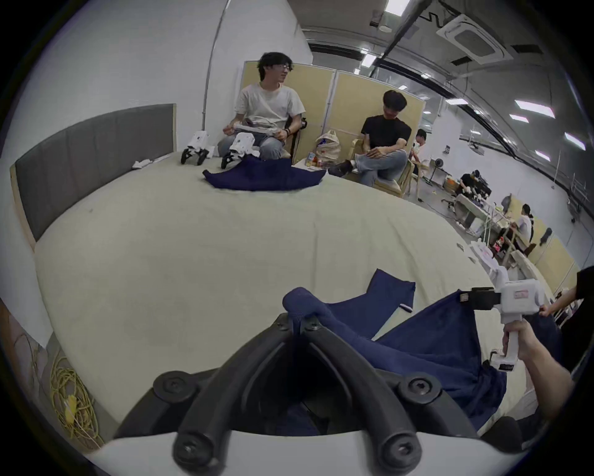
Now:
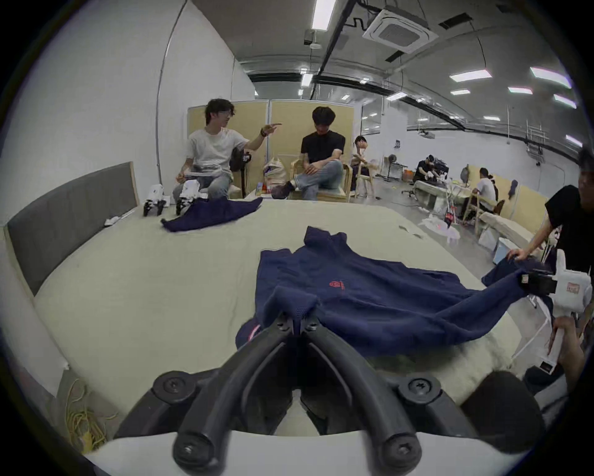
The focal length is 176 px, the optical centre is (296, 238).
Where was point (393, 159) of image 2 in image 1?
[439, 163]
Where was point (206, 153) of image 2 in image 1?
[260, 109]
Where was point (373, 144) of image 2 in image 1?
[427, 143]
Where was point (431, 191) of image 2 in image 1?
[473, 209]
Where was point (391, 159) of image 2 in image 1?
[437, 163]
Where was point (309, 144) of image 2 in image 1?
[372, 126]
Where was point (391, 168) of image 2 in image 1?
[435, 172]
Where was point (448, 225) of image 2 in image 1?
[493, 255]
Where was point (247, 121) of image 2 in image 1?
[306, 86]
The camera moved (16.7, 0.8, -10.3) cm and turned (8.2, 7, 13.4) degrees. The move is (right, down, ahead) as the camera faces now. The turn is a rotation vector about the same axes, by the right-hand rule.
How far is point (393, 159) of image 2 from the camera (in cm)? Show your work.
In image 1: (439, 163)
Lens distortion: too large to triangulate
Depth: about 615.8 cm
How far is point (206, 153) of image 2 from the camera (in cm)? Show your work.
In image 1: (260, 109)
Lens distortion: too large to triangulate
Depth: about 125.2 cm
